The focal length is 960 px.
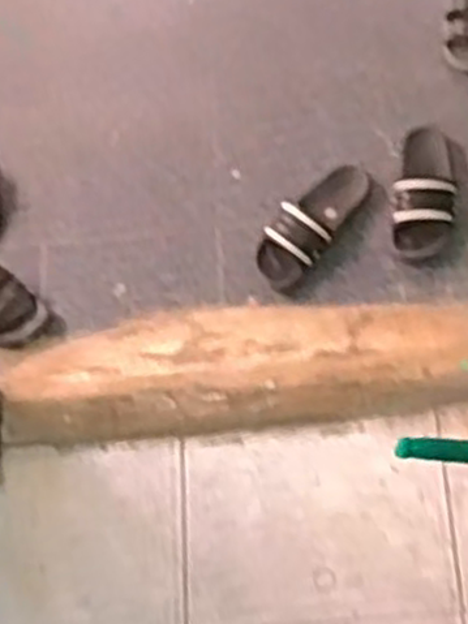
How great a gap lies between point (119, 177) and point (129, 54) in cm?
27.7

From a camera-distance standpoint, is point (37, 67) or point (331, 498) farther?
point (37, 67)

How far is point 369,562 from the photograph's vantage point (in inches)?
53.89

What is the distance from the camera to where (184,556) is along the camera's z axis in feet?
4.644

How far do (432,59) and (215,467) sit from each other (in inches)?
32.95

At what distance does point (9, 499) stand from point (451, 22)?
112.9 cm

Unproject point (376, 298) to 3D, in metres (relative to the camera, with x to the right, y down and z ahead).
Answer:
(0.237, -0.021, 1.589)

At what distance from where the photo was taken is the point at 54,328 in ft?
5.246

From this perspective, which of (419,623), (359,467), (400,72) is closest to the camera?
(419,623)

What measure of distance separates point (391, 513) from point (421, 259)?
430mm

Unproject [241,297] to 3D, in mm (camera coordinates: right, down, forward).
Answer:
(14, -22, 1578)

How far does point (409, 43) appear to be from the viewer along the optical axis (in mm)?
1776

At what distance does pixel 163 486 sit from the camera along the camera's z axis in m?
1.462

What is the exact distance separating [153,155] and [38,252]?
0.271 meters

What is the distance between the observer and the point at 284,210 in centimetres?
159.9

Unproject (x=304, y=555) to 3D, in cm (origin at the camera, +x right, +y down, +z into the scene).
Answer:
(10.3, 35.9, 138.4)

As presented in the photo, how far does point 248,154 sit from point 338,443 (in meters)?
0.570

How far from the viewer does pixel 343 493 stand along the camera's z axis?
1.427 meters

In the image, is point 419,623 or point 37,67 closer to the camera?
point 419,623

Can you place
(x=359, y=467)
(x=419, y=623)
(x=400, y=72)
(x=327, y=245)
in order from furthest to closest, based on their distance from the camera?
(x=400, y=72), (x=327, y=245), (x=359, y=467), (x=419, y=623)

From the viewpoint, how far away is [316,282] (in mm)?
1627

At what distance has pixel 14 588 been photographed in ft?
4.680
